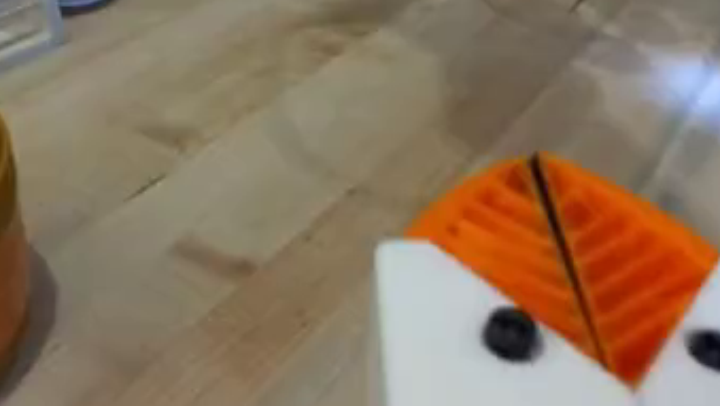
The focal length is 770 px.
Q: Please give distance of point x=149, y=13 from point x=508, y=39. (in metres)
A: ~0.277 meters
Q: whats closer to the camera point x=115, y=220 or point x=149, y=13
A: That would be point x=115, y=220.
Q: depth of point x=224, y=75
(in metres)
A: 0.526 meters, roughly.
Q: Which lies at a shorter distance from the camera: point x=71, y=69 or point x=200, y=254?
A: Point x=200, y=254, by the look of it.
